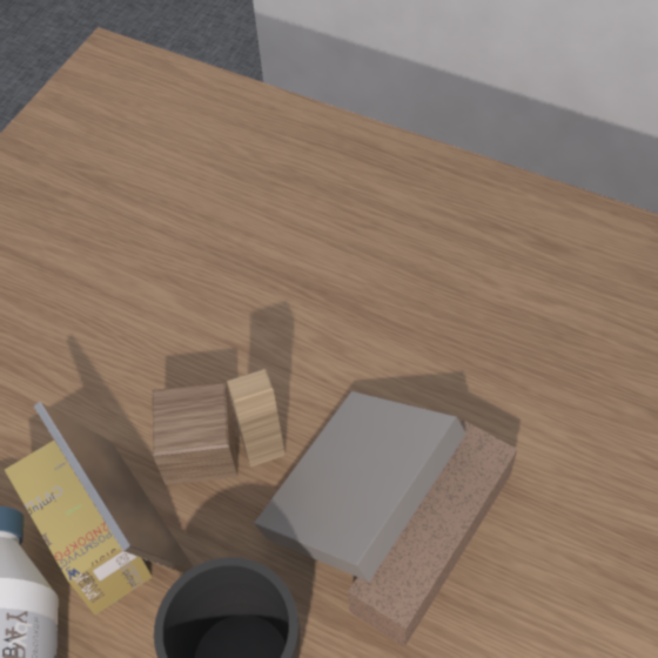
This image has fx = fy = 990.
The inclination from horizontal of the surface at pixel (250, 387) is 1 deg.
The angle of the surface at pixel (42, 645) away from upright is 19 deg.
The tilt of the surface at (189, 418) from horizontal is 0 deg.
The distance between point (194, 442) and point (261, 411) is 4 cm.
